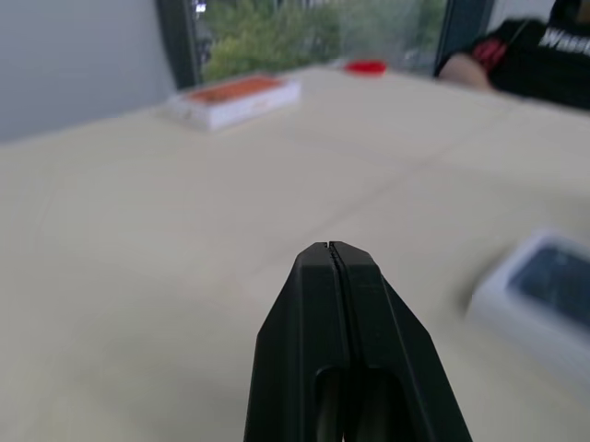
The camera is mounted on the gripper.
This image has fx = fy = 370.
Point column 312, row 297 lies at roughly 68 mm from the camera.
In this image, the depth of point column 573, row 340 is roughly 200 mm.
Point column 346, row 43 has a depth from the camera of 981 mm.
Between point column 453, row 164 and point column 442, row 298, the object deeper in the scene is point column 453, row 164.
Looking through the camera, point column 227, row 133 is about 445 mm away.
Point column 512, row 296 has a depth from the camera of 223 mm.
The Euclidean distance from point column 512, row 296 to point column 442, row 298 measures 42 mm.
